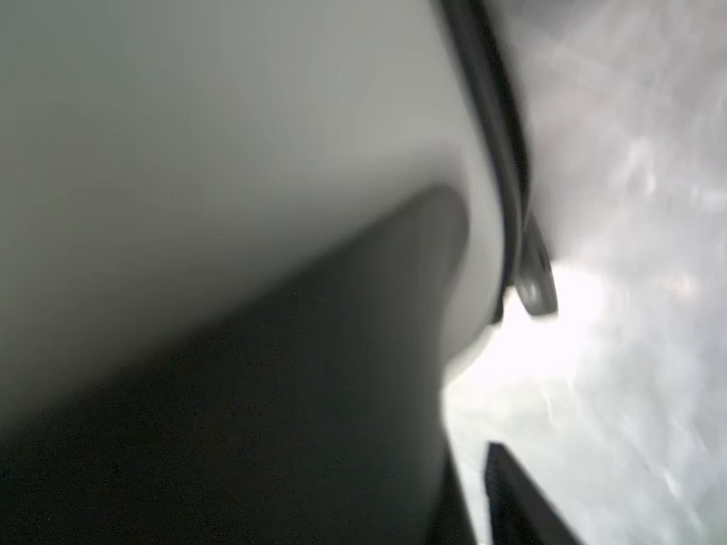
From where the camera sits, does pixel <718, 199> lie nearer than pixel <659, 498>?
Yes.
Give the depth of pixel <540, 5> relative to the camera. Answer in cm. Roughly is fine.
Approx. 17 cm.
What's the camera depth reading for pixel <563, 91>? Answer in cm. Roughly is fine.
Approx. 18 cm.
What is the distance between the camera and pixel <538, 306>? Answer in cm. Roughly is fine.
Approx. 23 cm.
So how far is pixel <589, 396> from pixel <540, 5>? Answer in cm. Roughly is fine.
Approx. 23 cm.
camera to pixel <635, 49> distance pls
Answer in cm. Roughly is fine.
Approx. 16 cm.
Pixel <589, 396>: less than 15 cm from camera?
No.
